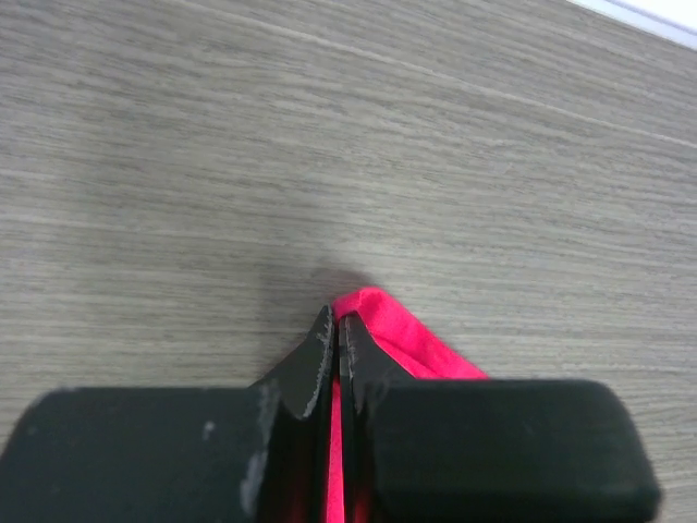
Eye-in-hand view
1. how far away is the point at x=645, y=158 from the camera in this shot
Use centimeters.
approx. 18.8 cm
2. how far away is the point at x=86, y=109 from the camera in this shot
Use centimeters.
approx. 12.5 cm
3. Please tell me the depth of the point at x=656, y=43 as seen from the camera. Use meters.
approx. 0.183 m
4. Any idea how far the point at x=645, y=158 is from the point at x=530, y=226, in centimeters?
approx. 6.7 cm
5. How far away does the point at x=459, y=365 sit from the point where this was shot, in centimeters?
approx. 16.8 cm
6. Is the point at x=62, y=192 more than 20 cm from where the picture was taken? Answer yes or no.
no
